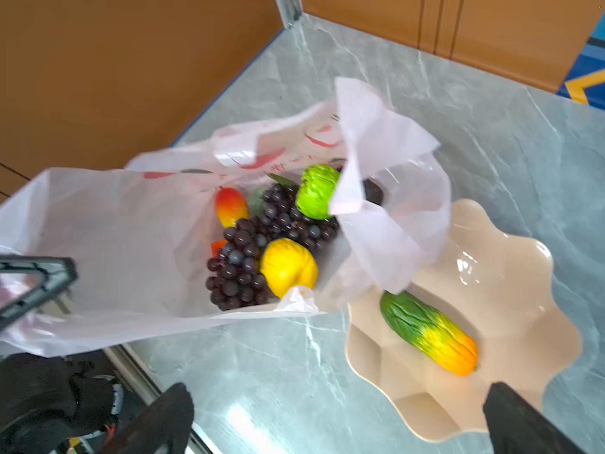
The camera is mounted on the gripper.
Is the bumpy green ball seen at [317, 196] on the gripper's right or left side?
Left
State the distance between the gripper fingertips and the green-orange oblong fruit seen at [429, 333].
26.1 cm
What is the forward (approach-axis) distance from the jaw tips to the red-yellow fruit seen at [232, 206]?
35.5 cm
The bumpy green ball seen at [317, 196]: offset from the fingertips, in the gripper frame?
2.8 cm left, 4.2 cm down, 29.2 cm forward
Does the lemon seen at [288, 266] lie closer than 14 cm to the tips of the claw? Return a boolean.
False
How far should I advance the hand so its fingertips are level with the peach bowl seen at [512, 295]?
22.5 cm
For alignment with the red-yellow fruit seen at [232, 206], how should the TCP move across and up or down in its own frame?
16.4 cm left, 8.0 cm down
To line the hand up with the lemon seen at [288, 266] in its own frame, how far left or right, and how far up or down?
6.5 cm left, 11.5 cm down
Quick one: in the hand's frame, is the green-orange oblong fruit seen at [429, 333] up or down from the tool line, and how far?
15.7 cm down
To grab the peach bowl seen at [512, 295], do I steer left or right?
Right
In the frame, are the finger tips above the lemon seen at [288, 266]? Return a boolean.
False
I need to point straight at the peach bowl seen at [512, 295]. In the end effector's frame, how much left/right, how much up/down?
21.5 cm right, 14.0 cm down
